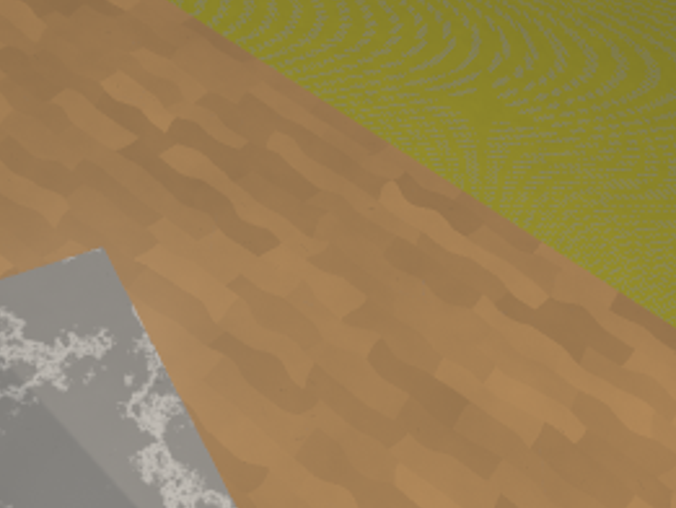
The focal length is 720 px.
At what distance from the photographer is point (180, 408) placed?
35.0 centimetres

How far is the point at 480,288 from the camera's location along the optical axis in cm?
44.8

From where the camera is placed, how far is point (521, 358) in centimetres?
42.6

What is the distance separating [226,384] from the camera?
1.196 feet

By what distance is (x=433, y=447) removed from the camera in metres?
0.378

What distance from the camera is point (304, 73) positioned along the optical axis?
195.4cm

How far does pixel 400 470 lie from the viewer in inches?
14.36

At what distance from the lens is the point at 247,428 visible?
13.93 inches
